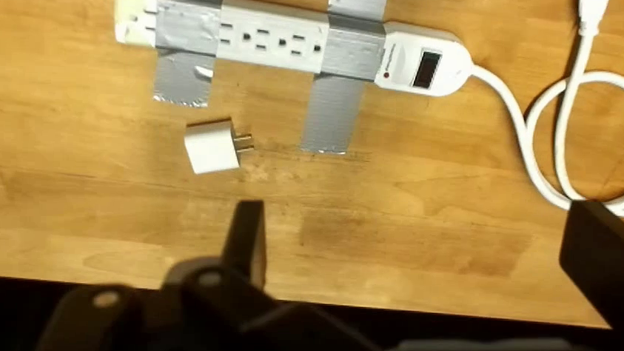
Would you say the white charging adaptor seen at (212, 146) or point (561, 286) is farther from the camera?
point (561, 286)
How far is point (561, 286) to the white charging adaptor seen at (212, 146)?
about 0.462 m
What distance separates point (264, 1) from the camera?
about 0.453 m
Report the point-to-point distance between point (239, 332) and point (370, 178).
about 0.466 m
